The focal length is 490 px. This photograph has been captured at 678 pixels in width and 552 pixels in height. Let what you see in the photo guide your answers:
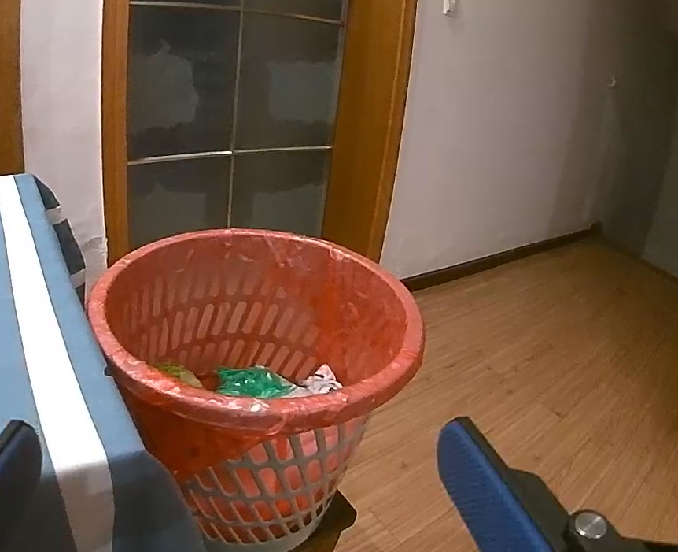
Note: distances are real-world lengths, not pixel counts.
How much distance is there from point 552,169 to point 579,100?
19.66 inches

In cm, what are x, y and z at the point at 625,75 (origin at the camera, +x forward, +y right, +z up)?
(303.7, 230.1, 151.8)

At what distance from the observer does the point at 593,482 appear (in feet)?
4.110

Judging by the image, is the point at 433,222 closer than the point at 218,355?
No

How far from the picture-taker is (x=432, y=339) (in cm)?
184.2

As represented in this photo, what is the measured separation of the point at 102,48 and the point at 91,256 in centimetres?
54.5

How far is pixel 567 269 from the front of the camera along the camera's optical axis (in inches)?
112.21

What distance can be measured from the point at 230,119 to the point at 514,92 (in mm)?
1388

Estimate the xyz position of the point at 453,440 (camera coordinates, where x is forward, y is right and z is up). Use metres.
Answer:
(0.112, 0.029, -0.039)

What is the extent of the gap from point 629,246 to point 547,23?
2352 mm

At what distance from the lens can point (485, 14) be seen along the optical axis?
1.777 metres

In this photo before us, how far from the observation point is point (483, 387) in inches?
63.49

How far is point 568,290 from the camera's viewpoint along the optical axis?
2571 mm

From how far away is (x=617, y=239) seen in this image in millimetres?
3748

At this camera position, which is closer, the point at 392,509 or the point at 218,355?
the point at 218,355

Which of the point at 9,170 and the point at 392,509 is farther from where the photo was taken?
the point at 392,509

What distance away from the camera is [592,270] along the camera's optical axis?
294.8cm

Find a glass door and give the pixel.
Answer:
(237, 54)

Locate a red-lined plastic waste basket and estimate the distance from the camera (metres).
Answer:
(256,322), 0.551 metres
